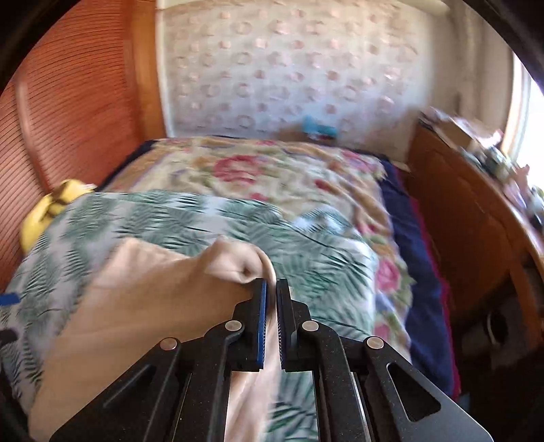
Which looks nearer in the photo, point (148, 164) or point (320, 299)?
point (320, 299)

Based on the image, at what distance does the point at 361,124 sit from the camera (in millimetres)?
1600

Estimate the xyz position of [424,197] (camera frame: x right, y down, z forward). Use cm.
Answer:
(122.9, -27.8, 130.9)

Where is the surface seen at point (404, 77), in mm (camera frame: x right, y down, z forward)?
(1194, -1360, 1173)

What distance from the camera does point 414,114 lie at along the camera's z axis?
4.504ft

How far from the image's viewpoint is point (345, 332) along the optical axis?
27.2cm

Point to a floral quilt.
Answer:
[272, 170]

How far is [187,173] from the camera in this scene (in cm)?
98.1

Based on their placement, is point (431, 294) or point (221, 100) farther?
point (221, 100)

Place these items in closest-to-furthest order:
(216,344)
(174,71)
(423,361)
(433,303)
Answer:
(216,344) → (423,361) → (433,303) → (174,71)

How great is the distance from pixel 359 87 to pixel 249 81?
96.8 centimetres

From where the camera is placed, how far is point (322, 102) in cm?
156.5

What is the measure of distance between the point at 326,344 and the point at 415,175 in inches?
76.50

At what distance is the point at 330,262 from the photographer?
0.366 m

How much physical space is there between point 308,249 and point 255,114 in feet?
5.824

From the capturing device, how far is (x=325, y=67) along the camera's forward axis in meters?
1.331

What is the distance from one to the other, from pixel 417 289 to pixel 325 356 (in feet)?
2.388

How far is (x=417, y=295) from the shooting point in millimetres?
556
